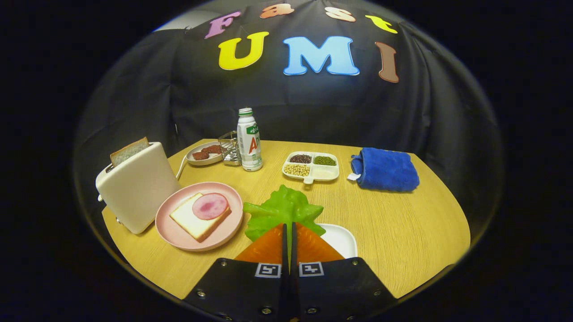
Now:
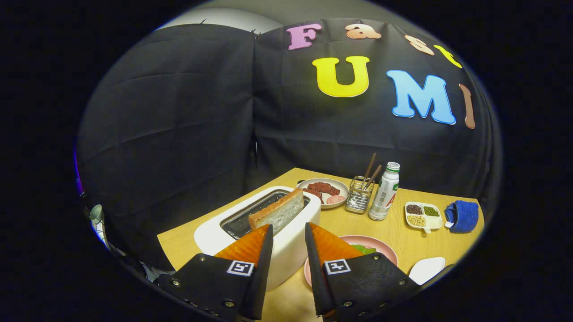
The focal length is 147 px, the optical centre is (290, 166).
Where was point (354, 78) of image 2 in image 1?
[250, 51]
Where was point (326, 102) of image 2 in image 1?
[226, 76]
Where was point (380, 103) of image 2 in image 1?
[274, 67]
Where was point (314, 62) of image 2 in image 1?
[220, 45]
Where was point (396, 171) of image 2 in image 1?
[248, 113]
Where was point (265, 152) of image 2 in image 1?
[181, 131]
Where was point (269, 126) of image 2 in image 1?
[182, 107]
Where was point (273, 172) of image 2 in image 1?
hidden
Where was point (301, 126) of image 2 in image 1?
[204, 101]
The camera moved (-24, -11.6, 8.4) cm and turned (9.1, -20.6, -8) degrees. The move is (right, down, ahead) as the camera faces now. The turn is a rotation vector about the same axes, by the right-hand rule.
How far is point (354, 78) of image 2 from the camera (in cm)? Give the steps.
Same point in image 1: (250, 51)
Lens distortion: too large to triangulate
Estimated depth ~ 56.9 cm
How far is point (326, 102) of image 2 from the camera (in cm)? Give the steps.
Same point in image 1: (226, 76)
Lens distortion: too large to triangulate
Estimated depth ~ 70.0 cm
